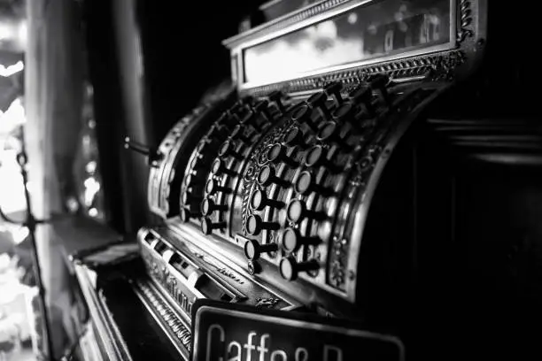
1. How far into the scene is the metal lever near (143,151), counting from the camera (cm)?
Around 100 cm.
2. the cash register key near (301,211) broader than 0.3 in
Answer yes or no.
yes
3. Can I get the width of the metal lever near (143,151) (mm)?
15 mm, roughly.
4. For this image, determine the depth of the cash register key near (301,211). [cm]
Approximately 62 cm.
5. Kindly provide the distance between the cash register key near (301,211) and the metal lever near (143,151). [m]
Around 0.46 m.
